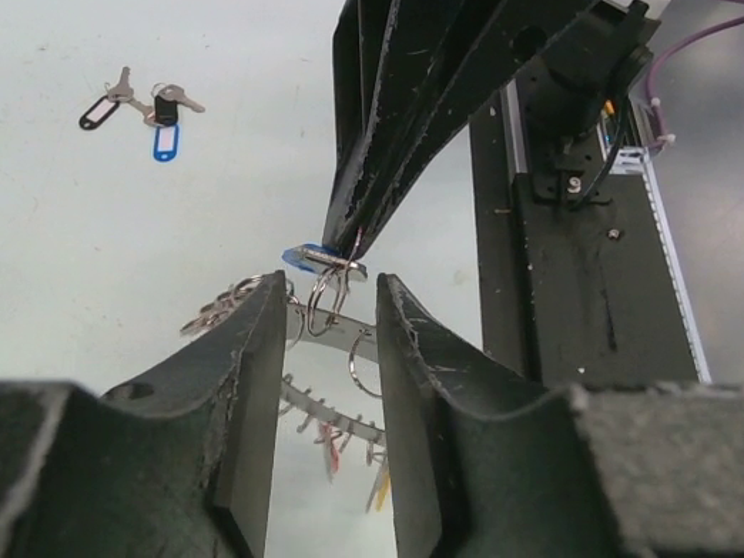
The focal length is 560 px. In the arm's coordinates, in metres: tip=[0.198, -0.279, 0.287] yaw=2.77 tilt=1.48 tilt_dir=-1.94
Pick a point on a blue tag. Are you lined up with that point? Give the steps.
Blue tag: pixel (310, 256)
Spot straight below the gripper: (339, 473)
Gap right in the image ≈ -0.007 m
Gap up in the image ≈ 0.021 m
Image right, in the arm's axes = (cos(yaw), sin(yaw)) = (cos(2.77), sin(2.77)) = (-0.932, 0.363)
Image up, in the arm's axes = (-sin(yaw), cos(yaw)) = (-0.363, -0.932)
Move = gap right × image right + gap up × image up = -0.007 × (-0.932, 0.363) + 0.021 × (-0.363, -0.932) = (-0.001, -0.022) m
New position = tip + move = (0.198, -0.279) + (-0.001, -0.022) = (0.197, -0.301) m
Length of the move = √((-0.001)² + (-0.022)²) = 0.022 m
Lined up (within 0.02 m)? 0.022 ≥ 0.02, so no
